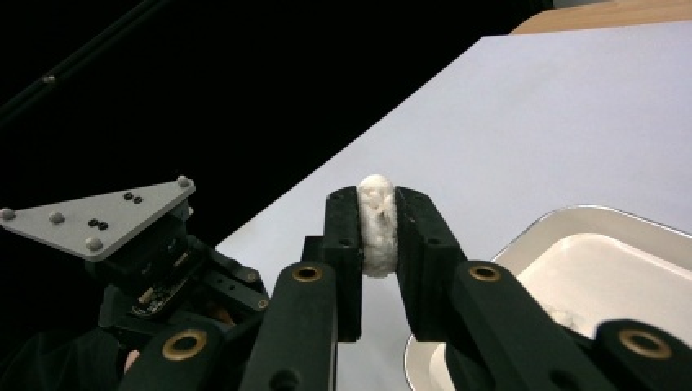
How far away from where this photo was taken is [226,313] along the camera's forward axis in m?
0.206

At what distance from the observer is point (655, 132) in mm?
241

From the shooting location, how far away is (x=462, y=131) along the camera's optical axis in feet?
1.248

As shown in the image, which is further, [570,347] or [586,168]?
[586,168]

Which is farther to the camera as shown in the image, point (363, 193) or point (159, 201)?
point (159, 201)

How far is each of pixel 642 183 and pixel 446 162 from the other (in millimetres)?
162

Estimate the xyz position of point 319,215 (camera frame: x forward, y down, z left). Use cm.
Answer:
(42.1, 2.5, 3.1)

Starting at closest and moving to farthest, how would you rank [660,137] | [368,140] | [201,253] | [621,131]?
[201,253] → [660,137] → [621,131] → [368,140]

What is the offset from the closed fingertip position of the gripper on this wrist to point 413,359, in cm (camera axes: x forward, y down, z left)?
(9.0, 8.8, -3.0)

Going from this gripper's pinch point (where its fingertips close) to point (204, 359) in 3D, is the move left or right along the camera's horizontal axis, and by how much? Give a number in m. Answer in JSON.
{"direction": "left", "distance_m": 0.030}

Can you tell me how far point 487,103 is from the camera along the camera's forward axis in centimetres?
39.5

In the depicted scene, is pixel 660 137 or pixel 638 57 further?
pixel 638 57

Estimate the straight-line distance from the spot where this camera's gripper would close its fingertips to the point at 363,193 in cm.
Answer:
0.8

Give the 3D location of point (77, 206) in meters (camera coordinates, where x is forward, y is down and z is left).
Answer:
(0.162, 0.005, 0.123)

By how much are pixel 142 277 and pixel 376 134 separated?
382 mm

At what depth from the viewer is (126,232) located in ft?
0.508

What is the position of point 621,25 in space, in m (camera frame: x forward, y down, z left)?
(0.382, -0.184, -0.299)

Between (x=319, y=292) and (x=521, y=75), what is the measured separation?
1.367 ft

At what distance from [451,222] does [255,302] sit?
16.9cm

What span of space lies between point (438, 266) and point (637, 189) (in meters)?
0.216

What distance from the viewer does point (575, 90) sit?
32.4 cm

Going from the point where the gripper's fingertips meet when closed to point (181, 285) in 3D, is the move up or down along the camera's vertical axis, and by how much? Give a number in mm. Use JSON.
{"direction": "down", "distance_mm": 42}

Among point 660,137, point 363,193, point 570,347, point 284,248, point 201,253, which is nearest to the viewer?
point 570,347

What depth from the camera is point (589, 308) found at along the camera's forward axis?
18.3 centimetres

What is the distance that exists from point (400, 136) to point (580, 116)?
0.667 ft

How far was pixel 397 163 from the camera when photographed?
40.8 cm

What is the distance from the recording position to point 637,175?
226 millimetres
